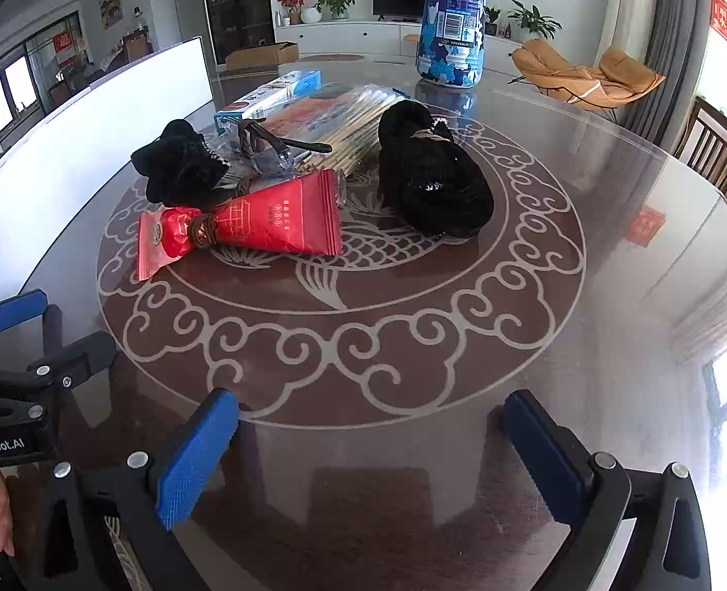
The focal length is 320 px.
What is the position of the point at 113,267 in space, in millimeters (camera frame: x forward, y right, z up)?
(170, -175, 21)

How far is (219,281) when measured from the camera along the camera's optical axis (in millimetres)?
160

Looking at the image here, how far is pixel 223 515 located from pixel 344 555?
0.049 metres

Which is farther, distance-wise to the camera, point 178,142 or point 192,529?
point 178,142

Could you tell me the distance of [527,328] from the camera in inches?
5.49

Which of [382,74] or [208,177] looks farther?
[382,74]

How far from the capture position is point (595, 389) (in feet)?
0.387

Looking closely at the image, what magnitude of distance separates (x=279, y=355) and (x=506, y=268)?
12.6 cm

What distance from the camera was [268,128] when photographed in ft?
0.806

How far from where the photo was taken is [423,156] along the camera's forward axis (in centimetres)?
15.7

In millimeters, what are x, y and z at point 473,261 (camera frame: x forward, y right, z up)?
(165, 60, 19)

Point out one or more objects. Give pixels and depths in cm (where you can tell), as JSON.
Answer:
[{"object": "black scrunchie", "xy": [179, 172], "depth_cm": 15.6}, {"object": "brown hair tie", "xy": [203, 229]}, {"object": "glass-topped table", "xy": [620, 267]}, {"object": "tall blue camouflage bottle", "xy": [453, 20]}, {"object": "red sachet", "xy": [240, 228], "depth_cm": 15.1}]

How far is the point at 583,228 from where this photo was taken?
18.4cm

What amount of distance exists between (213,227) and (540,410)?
0.567 feet

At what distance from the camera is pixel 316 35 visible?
2054 mm

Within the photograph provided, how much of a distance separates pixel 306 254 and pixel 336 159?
80mm

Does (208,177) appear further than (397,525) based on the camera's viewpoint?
Yes

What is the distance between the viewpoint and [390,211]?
18.9 cm
